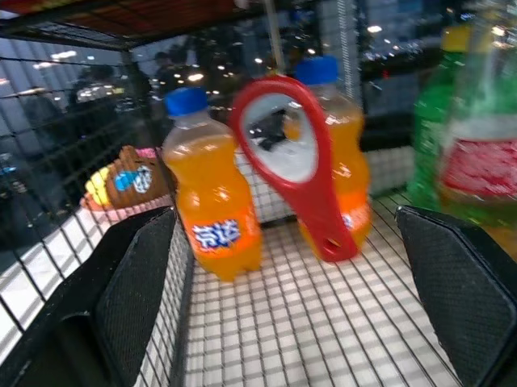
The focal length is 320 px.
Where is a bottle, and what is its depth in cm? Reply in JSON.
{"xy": [214, 203], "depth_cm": 25.7}
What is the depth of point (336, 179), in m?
0.244
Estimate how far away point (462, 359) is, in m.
0.070
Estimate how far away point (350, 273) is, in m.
0.264
